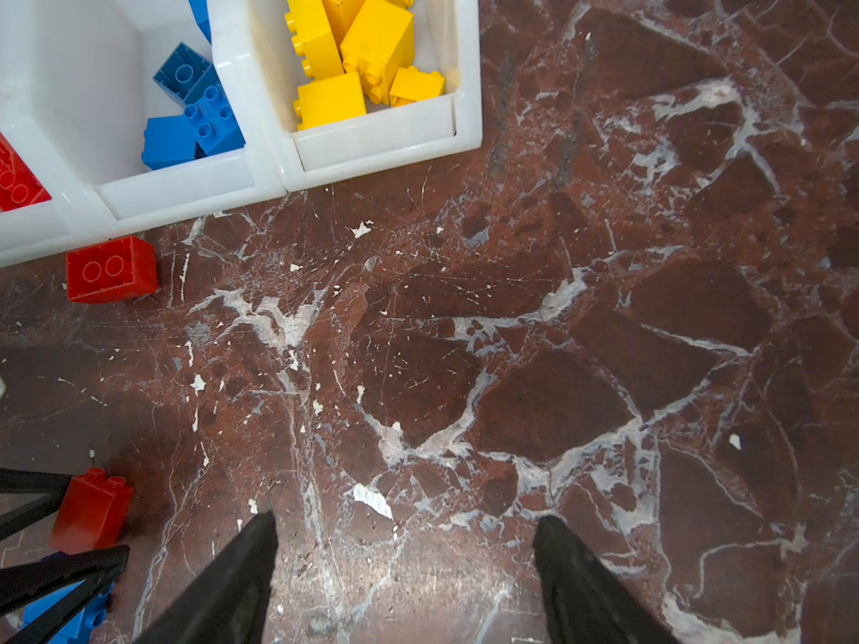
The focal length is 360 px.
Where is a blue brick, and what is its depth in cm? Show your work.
Location: (186, 74)
Opposite edges: (171, 97), (202, 57)
Size in pixels = √((202 - 171)² + (97 - 57)²) = 51 px
True size ≈ 3.4 cm
Depth = focal length × true size / size in pixels = 360 × 3.4 / 51 = 24.0 cm
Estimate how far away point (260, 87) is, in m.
0.186
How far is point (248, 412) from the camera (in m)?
0.231
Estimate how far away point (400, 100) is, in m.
0.237
